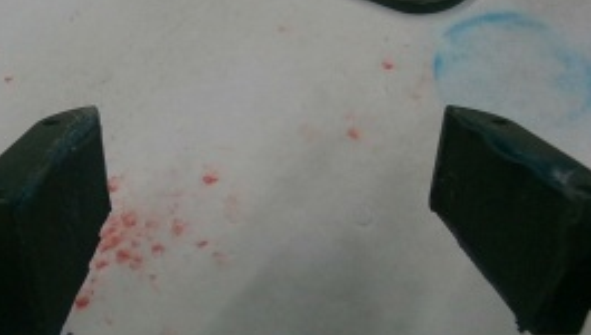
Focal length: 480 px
Input: How much distance separates the camera from the surface at column 551, row 202? A rough figure will do.
Output: Roughly 3 in
Input: Length of the straight line joining the surface at column 21, row 313 and the surface at column 453, row 74? A rough figure will do.
Output: Roughly 5 in
Input: Kindly provide the distance between the surface at column 514, row 23 and the surface at column 121, row 85. A rough figure will do.
Output: Roughly 5 in
